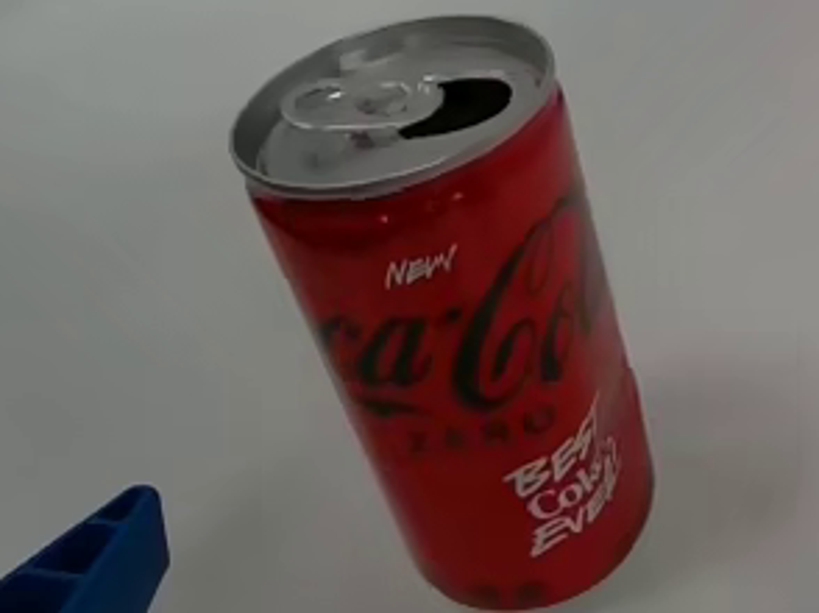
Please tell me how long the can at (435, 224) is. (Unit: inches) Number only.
4.3
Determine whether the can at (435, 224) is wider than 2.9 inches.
no
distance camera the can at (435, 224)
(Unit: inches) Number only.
6.1
